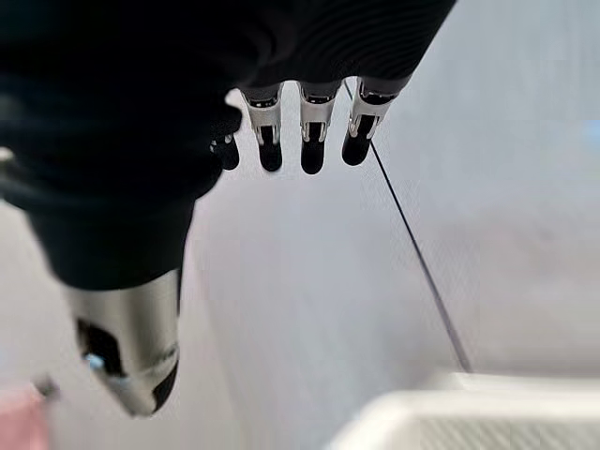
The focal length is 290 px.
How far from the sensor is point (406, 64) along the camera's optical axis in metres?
0.09

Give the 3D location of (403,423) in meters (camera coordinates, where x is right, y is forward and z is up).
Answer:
(0.099, 0.251, -0.155)

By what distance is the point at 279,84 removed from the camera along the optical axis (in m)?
0.12

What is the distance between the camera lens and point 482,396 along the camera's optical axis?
0.26m

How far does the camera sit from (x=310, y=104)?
143 millimetres

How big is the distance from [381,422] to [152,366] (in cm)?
22.6

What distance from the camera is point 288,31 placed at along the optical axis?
6.6 cm

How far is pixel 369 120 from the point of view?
0.15 m

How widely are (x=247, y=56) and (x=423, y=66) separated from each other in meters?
0.51

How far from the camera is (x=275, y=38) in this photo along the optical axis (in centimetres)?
6.3

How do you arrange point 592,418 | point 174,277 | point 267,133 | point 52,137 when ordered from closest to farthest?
point 52,137 < point 174,277 < point 267,133 < point 592,418

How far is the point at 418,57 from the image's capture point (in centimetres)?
8.9

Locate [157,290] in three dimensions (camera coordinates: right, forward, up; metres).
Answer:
(-0.033, 0.078, -0.013)

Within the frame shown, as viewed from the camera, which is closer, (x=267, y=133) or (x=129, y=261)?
(x=129, y=261)

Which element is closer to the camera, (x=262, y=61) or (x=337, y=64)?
(x=262, y=61)

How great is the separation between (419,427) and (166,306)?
0.27 meters

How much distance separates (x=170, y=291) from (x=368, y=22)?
0.09 m

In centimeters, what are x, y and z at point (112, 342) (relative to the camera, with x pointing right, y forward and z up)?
(-4.9, 8.6, -3.0)

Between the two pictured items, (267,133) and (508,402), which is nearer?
(267,133)

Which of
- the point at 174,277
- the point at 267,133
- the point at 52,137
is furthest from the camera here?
the point at 267,133

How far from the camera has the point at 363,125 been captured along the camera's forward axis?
0.507 feet
